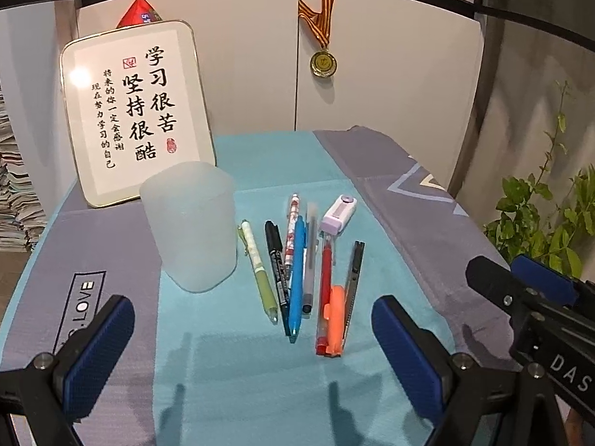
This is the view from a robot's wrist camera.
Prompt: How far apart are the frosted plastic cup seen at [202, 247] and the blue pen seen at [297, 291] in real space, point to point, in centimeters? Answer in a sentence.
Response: Between the frosted plastic cup seen at [202, 247] and the blue pen seen at [297, 291], the distance is 8.6 cm.

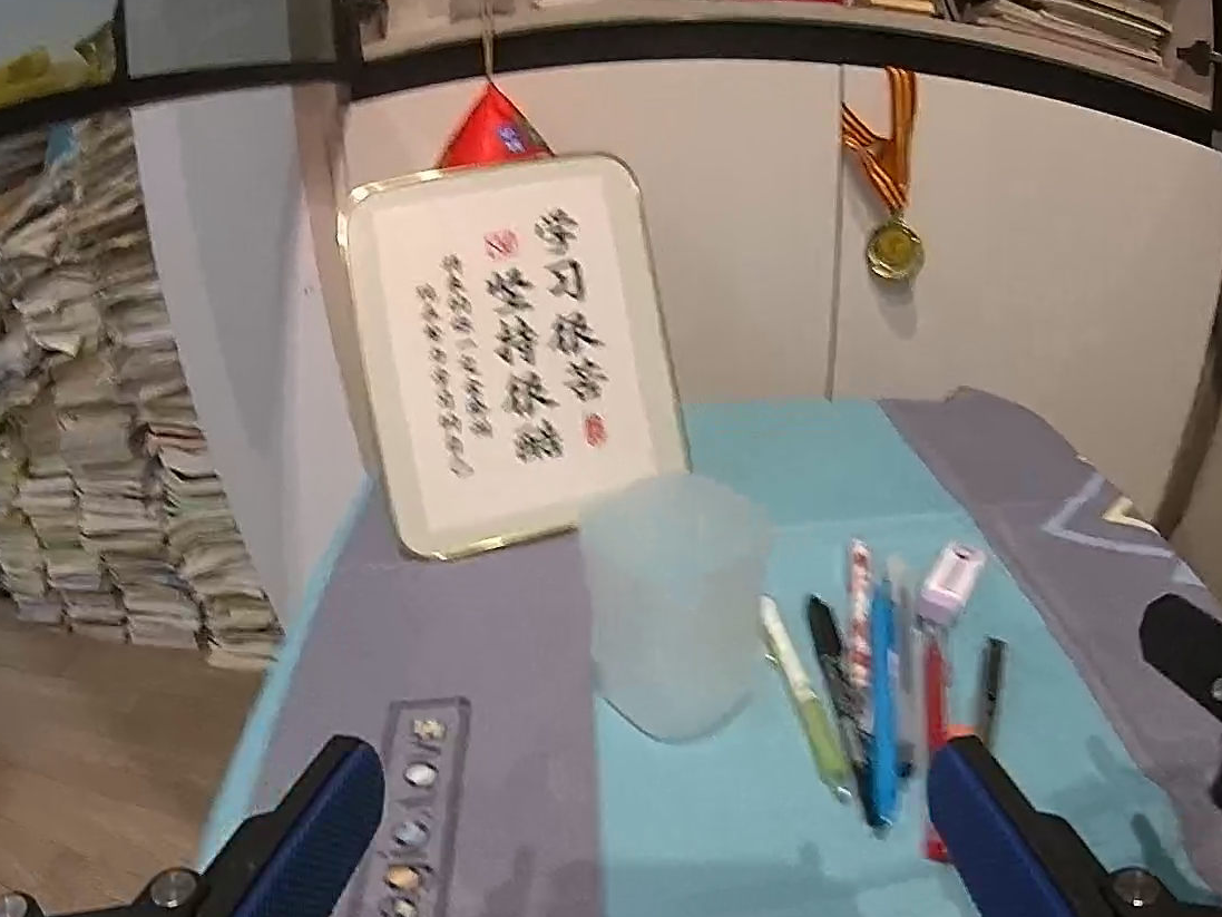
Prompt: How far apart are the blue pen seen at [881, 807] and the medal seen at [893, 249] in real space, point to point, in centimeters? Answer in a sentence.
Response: Between the blue pen seen at [881, 807] and the medal seen at [893, 249], the distance is 58.5 cm.

